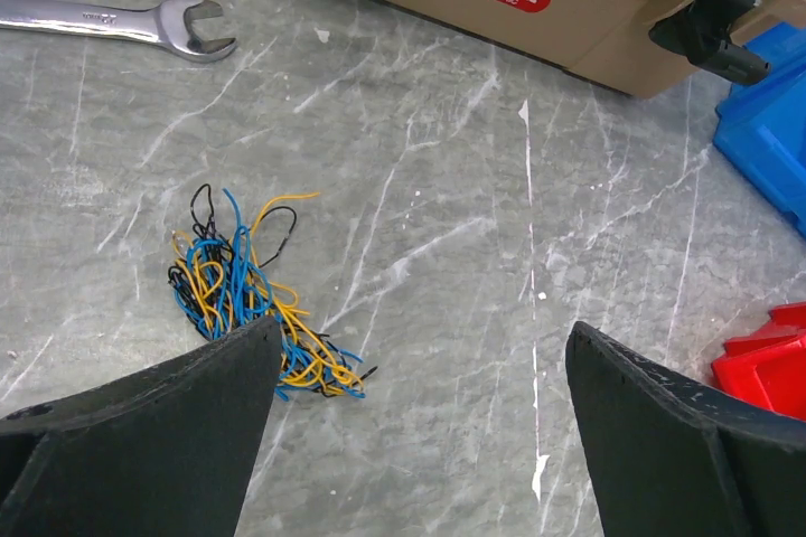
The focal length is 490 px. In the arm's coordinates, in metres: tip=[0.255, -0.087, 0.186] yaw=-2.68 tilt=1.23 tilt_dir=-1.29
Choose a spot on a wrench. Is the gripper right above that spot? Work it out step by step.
Wrench: at (156, 27)
Going straight down, the gripper lands at: (317, 370)
Error right in the image ~ -0.118 m
Error up in the image ~ 0.207 m
Image right, in the arm's axes = (cos(yaw), sin(yaw)) = (cos(-2.68), sin(-2.68)) = (-0.895, -0.445)
Image up, in the arm's axes = (-sin(yaw), cos(yaw)) = (0.445, -0.895)
Move = error right * image right + error up * image up = -0.118 * (-0.895, -0.445) + 0.207 * (0.445, -0.895) = (0.198, -0.133) m
New position = tip + move = (0.255, -0.087) + (0.198, -0.133) = (0.453, -0.220) m
Distance to move = sqrt(0.198**2 + (-0.133)**2) = 0.239 m
Lined up (within 0.02 m)? 0.239 >= 0.02, so no
